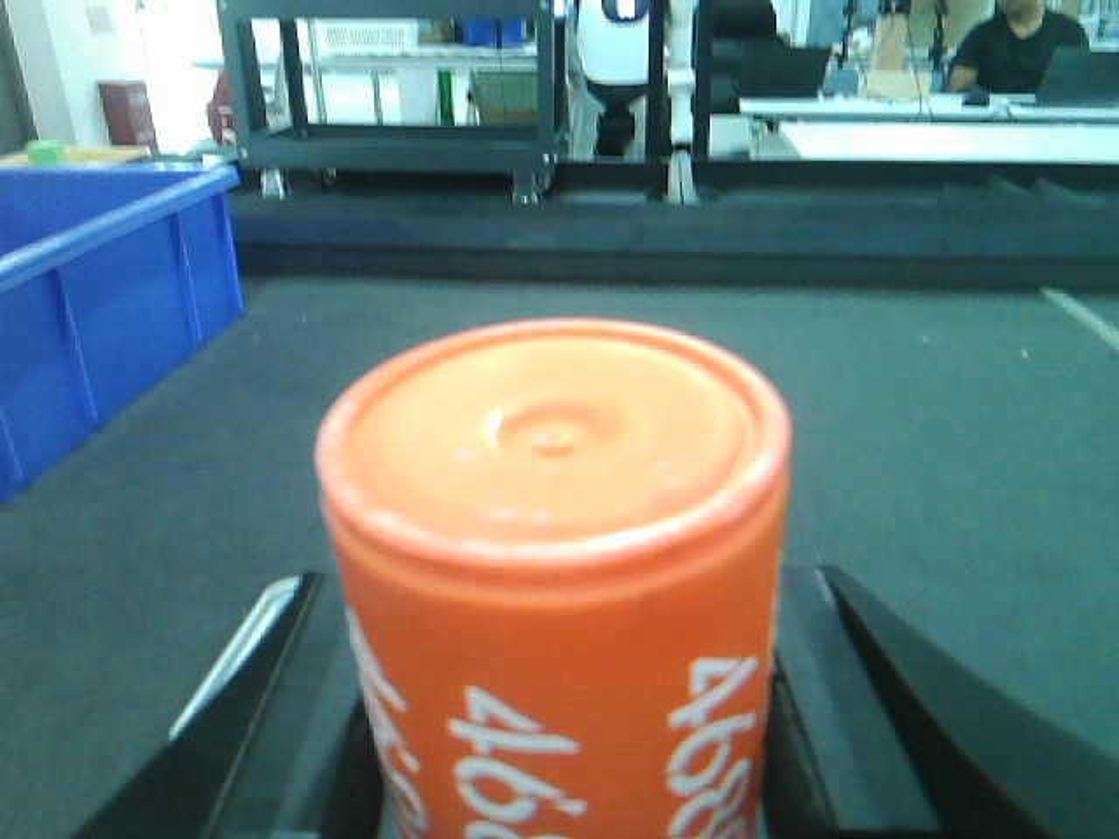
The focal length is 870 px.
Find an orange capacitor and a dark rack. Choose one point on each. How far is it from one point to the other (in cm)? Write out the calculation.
Orange capacitor: pixel (556, 560), depth ≈ 6.6 cm
Dark rack: pixel (413, 151), depth ≈ 186.5 cm
Difference across the image ≈ 61.3 cm
Depth difference = 186.5 − 6.6 = 179.9 cm
Total distance = √(difference across the image² + depth difference²) = √(61.3² + 179.9²) = 190.1 cm
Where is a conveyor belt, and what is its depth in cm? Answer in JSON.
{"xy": [910, 402], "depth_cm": 80.9}
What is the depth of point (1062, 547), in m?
0.599
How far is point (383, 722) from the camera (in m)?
0.082
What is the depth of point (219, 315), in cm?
98.8
